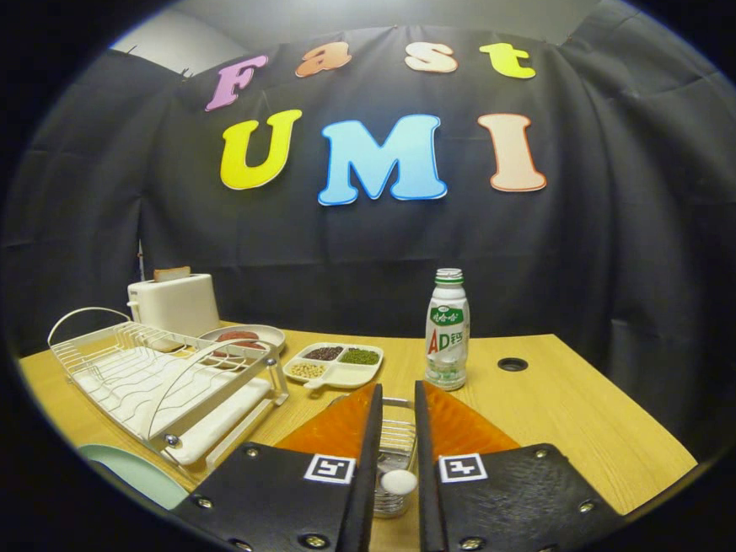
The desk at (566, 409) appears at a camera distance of 0.245 m.
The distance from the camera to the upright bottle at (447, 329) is 0.341 m.
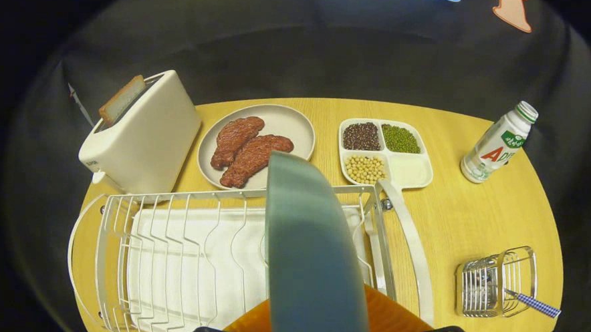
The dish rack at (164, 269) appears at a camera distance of 0.239 m.
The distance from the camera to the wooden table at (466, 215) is 0.269 m.
